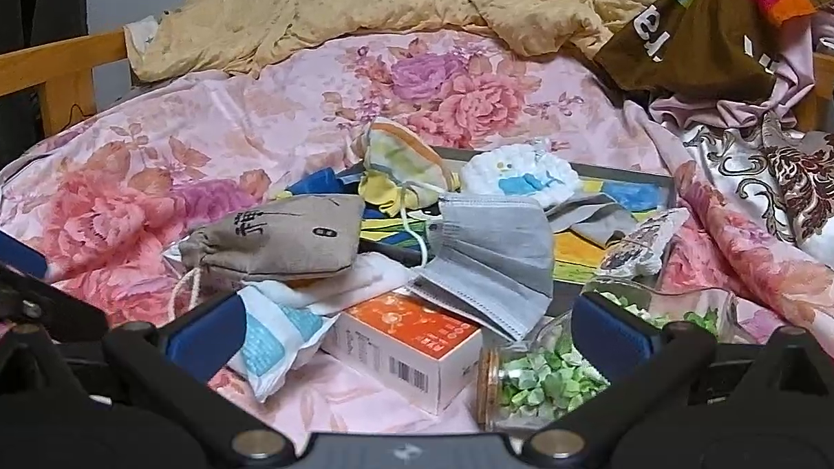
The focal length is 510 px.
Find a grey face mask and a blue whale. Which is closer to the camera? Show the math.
Grey face mask: pixel (491, 252), depth ~ 33.2 cm
Blue whale: pixel (523, 181), depth ~ 52.5 cm
Compare the depths: 33.2 < 52.5
Closer to the camera: grey face mask
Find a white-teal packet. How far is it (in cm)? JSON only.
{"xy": [272, 347], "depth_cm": 26.5}
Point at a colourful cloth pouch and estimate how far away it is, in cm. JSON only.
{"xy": [402, 168], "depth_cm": 56.0}
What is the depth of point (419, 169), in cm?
56.1
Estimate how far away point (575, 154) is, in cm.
65.7
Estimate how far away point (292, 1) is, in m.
1.02
